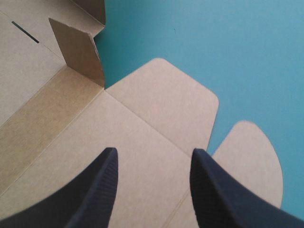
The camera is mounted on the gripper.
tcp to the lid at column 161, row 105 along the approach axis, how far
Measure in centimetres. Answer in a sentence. Along the gripper's pointing direction, the lid at column 161, row 105 lies ahead of the fingertips by 24.2 centimetres.
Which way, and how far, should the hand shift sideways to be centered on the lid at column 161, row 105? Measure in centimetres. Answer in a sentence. I need to move sideways to line up with the lid at column 161, row 105, and the move is 1.4 centimetres to the right.
